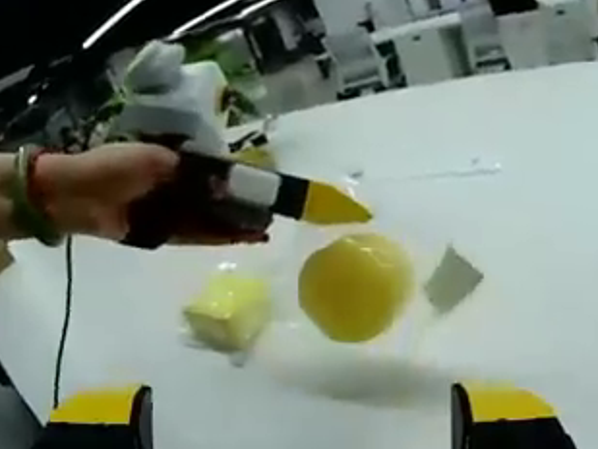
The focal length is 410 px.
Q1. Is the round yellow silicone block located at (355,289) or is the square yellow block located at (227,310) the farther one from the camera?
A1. The square yellow block.

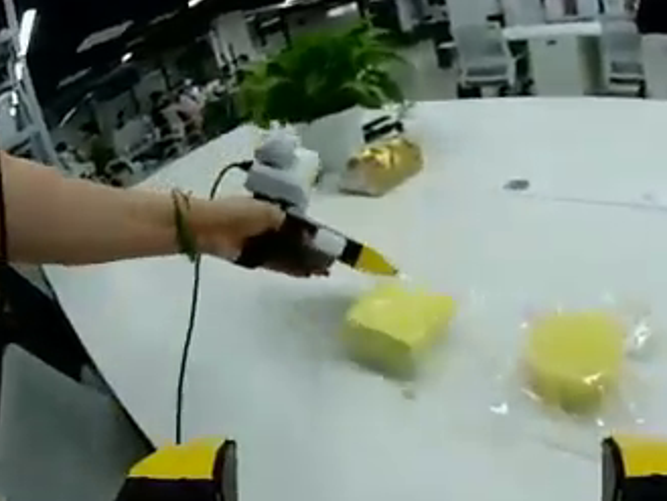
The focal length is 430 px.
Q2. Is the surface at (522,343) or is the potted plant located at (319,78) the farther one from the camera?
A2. The potted plant located at (319,78).

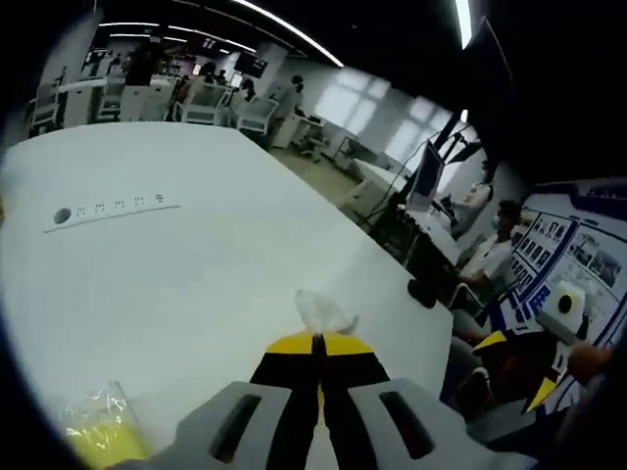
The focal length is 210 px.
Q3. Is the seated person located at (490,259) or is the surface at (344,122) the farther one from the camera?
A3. The surface at (344,122).

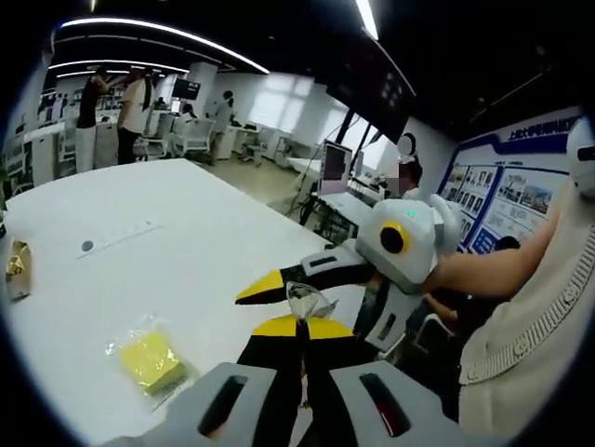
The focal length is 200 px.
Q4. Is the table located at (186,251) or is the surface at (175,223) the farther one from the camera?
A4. The surface at (175,223).

